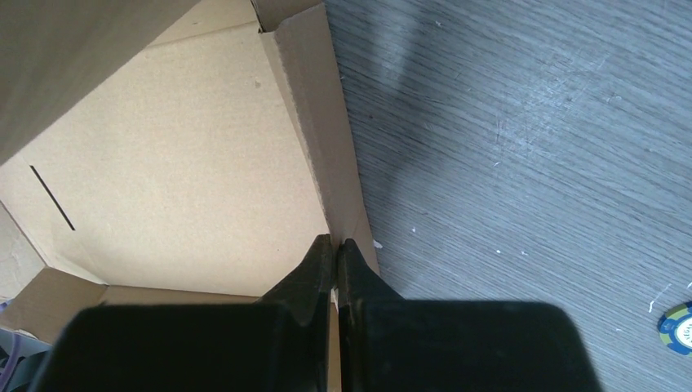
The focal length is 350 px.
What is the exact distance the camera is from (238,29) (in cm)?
16.3

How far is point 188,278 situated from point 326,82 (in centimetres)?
21.7

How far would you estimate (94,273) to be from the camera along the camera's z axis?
0.329 meters

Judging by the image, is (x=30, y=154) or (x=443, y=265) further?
(x=30, y=154)

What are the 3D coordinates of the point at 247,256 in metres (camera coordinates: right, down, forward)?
(-0.066, 0.039, 0.249)

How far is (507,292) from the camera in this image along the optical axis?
19.8 cm

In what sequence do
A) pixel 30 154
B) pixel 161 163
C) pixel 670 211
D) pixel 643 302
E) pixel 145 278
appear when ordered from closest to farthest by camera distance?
1. pixel 670 211
2. pixel 643 302
3. pixel 161 163
4. pixel 30 154
5. pixel 145 278

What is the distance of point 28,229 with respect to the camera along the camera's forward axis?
319mm

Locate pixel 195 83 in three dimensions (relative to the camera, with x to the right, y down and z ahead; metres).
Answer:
(-0.077, -0.062, 0.185)

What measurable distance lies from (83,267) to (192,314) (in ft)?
1.237

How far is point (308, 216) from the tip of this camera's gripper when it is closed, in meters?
0.065

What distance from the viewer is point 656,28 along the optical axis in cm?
11.9

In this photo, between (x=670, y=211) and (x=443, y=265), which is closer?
(x=670, y=211)

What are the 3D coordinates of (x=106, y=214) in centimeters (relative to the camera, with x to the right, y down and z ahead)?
(-18.3, 1.1, 27.2)

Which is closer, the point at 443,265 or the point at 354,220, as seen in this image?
the point at 354,220

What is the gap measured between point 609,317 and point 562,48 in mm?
145

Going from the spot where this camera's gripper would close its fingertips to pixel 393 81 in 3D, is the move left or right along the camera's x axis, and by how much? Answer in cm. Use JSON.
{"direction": "right", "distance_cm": 2.6}

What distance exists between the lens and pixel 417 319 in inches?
1.29

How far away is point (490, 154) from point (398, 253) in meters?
0.078

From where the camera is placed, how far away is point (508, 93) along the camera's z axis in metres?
0.143

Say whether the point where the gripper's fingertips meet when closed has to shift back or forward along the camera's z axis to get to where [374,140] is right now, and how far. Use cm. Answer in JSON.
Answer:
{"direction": "forward", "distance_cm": 2.3}

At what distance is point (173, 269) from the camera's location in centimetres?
28.6

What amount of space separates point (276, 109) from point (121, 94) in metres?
0.099

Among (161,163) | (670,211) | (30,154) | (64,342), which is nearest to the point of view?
(64,342)

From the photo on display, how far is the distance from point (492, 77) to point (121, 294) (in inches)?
13.48

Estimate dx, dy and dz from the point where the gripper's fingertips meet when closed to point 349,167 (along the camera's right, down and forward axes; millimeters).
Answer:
(7, -33, 16)

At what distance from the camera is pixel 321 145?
5.00 inches
